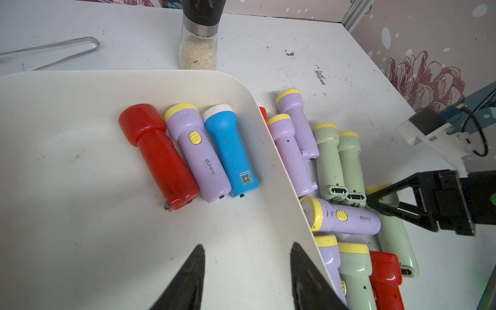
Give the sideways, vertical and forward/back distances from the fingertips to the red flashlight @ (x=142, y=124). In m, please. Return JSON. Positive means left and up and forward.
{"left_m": 0.120, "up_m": 0.024, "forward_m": 0.128}

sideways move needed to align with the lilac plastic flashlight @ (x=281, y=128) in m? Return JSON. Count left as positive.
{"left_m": -0.053}

